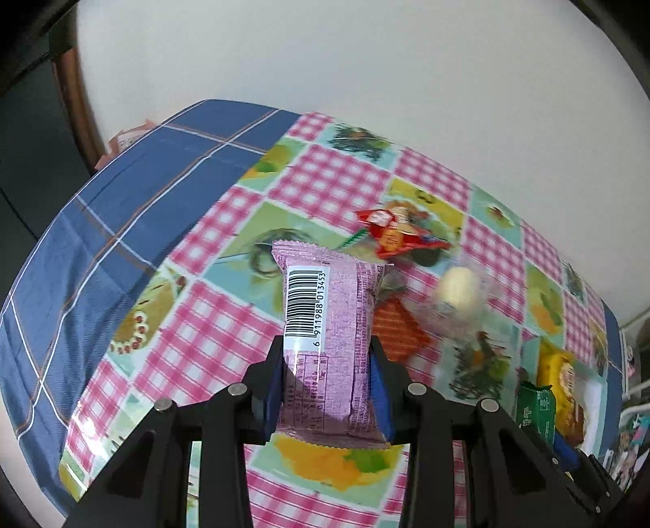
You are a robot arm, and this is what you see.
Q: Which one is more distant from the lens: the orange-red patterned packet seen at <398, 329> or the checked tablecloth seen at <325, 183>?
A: The checked tablecloth is the more distant one.
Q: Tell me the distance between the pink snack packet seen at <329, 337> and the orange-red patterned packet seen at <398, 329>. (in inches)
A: Around 5.2 inches, point to point.
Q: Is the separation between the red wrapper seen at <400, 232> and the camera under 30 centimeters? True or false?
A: true
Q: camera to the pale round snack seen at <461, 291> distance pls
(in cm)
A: Approximately 20.9 centimeters.
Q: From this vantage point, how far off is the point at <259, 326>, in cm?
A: Estimated at 20.9 centimeters.
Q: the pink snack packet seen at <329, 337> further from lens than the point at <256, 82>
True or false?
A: false
